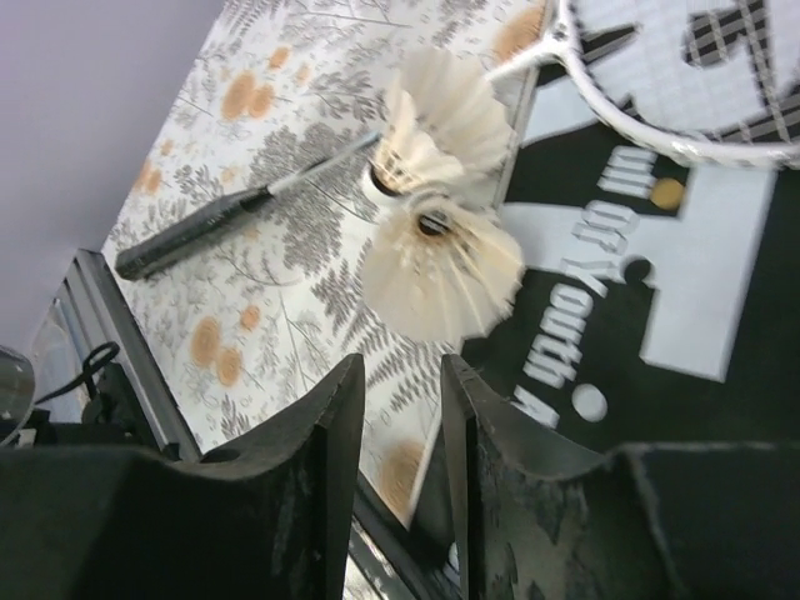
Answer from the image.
- sideways move to the shuttlecocks at column 441, row 255: 1.9cm right.
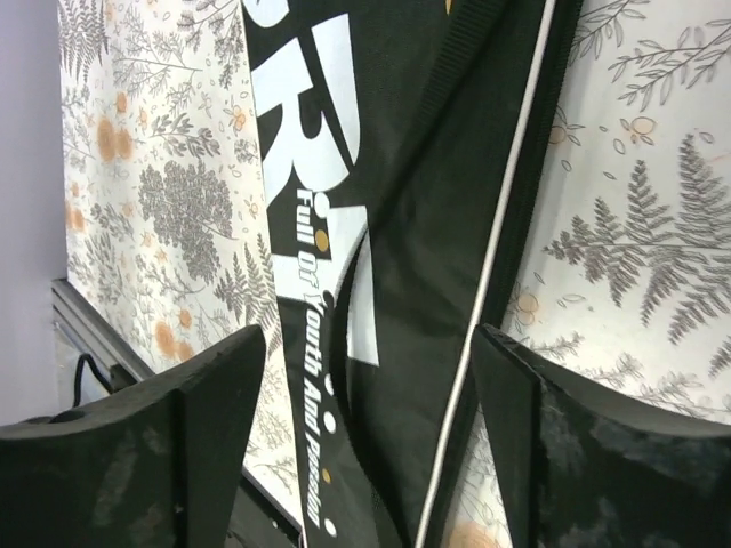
- sideways move to the case at column 400, row 228: 1.7cm right.
